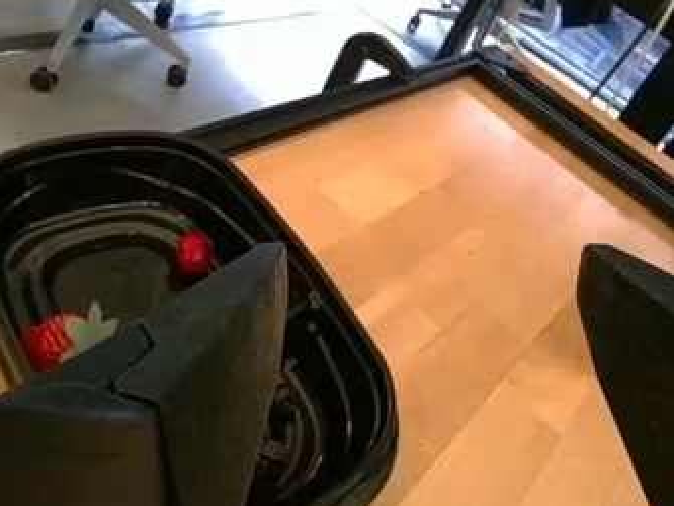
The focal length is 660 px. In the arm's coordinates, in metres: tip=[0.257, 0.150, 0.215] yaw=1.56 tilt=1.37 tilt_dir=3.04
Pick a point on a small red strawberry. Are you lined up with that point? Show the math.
Small red strawberry: pixel (195, 258)
Going straight down, the gripper lands: below the image
Offset right in the image ≈ -0.022 m
Offset up in the image ≈ 0.194 m
Image right, in the arm's axes = (cos(yaw), sin(yaw)) = (cos(1.56), sin(1.56)) = (0.011, 1.000)
Image up, in the arm's axes = (-sin(yaw), cos(yaw)) = (-1.000, 0.011)
Move = offset right * image right + offset up * image up = -0.022 * (0.011, 1.000) + 0.194 * (-1.000, 0.011) = (-0.194, -0.020) m
New position = tip + move = (0.257, 0.150) + (-0.194, -0.020) = (0.063, 0.130) m
Length of the move = sqrt((-0.194)^2 + (-0.020)^2) = 0.195 m
Lined up (within 0.02 m)? 0.195 >= 0.02, so no
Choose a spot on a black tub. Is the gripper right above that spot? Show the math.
Black tub: pixel (55, 203)
Going straight down, the gripper lands: below the image
Offset right in the image ≈ -0.101 m
Offset up in the image ≈ 0.199 m
Image right, in the arm's axes = (cos(yaw), sin(yaw)) = (cos(1.56), sin(1.56)) = (0.011, 1.000)
Image up, in the arm's axes = (-sin(yaw), cos(yaw)) = (-1.000, 0.011)
Move = offset right * image right + offset up * image up = -0.101 * (0.011, 1.000) + 0.199 * (-1.000, 0.011) = (-0.200, -0.099) m
New position = tip + move = (0.257, 0.150) + (-0.200, -0.099) = (0.057, 0.051) m
Length of the move = sqrt((-0.200)^2 + (-0.099)^2) = 0.223 m
Lined up (within 0.02 m)? 0.223 >= 0.02, so no
